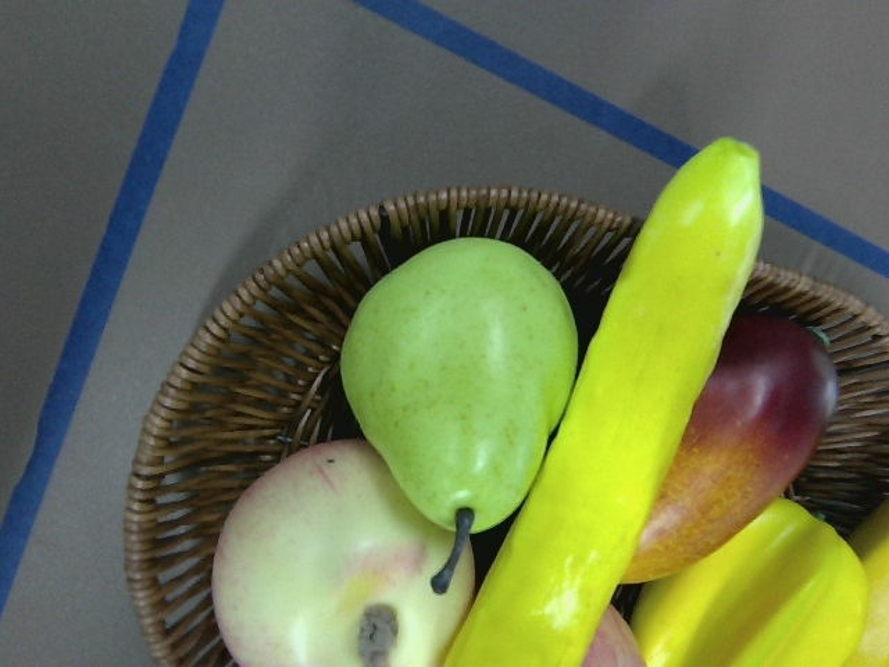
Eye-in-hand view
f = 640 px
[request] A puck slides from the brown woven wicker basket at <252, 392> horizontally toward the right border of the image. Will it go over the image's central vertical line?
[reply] yes
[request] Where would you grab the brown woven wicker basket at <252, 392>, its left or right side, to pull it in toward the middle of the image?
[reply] right
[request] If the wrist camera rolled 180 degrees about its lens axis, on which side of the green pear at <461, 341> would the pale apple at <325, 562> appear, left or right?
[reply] right
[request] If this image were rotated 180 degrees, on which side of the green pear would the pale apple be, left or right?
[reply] right
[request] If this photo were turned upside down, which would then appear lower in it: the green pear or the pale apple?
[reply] the green pear
